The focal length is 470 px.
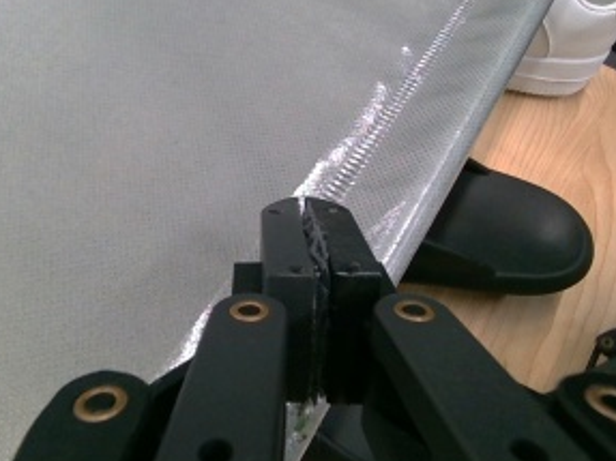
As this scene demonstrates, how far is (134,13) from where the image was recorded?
0.160 meters

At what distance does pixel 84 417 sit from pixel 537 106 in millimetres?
467

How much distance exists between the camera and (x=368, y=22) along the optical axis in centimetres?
17.2

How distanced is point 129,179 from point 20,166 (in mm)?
32

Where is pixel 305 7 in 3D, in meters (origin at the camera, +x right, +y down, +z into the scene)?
(-0.001, -0.082, 0.172)

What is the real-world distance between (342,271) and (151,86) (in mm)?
106

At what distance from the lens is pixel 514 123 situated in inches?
16.73

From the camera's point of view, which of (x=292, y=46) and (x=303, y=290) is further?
(x=292, y=46)

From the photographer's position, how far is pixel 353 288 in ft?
0.270

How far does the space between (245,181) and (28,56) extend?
0.086m

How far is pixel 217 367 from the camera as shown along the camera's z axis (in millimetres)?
61

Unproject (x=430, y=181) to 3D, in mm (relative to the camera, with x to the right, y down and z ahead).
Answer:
(28, -12, 113)

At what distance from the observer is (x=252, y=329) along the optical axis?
6.9cm

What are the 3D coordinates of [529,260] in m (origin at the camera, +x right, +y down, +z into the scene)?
(0.136, 0.019, 0.305)

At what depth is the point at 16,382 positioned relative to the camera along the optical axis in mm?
94

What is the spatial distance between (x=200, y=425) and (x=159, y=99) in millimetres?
123

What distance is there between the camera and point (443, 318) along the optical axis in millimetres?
74

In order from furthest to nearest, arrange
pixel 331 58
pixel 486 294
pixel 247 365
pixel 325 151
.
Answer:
pixel 486 294 > pixel 331 58 > pixel 325 151 > pixel 247 365

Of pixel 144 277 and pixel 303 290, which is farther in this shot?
pixel 144 277

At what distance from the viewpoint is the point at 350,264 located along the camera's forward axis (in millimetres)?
84

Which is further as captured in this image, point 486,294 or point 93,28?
point 486,294

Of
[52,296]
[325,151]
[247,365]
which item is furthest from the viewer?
[325,151]

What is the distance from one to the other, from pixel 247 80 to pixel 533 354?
0.273 meters
